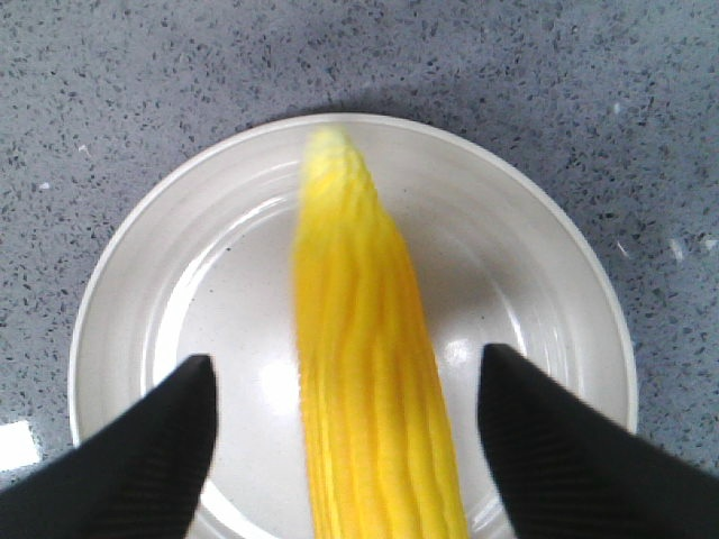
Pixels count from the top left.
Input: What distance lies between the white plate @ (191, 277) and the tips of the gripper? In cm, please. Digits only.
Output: 10.9
